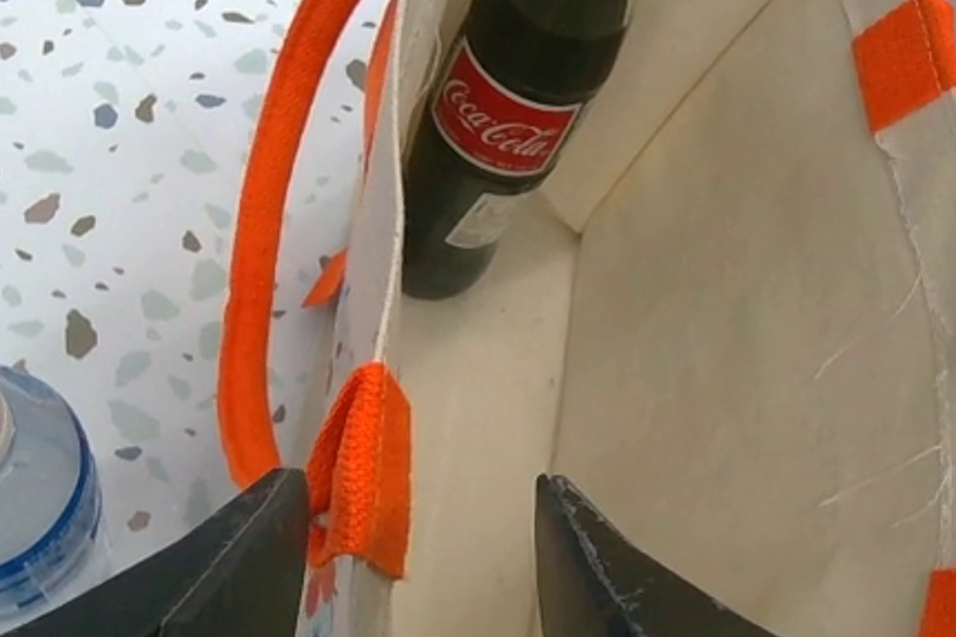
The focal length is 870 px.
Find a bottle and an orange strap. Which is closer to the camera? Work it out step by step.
Bottle: pixel (533, 52), depth ~ 30.7 cm
Orange strap: pixel (908, 56), depth ~ 27.4 cm
Comparison: 27.4 < 30.7
Answer: orange strap
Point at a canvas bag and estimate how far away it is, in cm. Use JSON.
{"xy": [746, 322], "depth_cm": 33.8}
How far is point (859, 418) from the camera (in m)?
0.277
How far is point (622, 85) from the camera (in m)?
0.379
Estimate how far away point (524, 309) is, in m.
0.484
